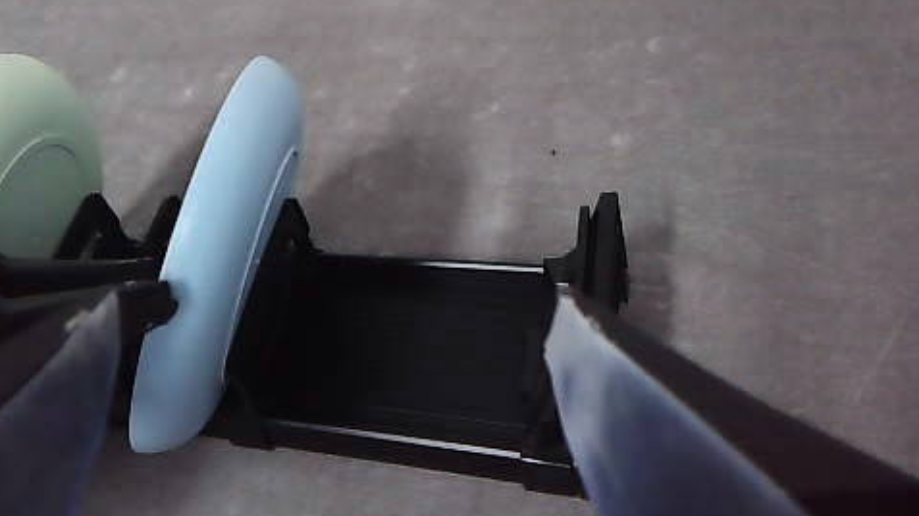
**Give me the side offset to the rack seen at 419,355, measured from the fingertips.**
Right 4.5 centimetres.

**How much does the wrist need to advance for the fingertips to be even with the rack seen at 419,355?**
Approximately 28.3 centimetres.

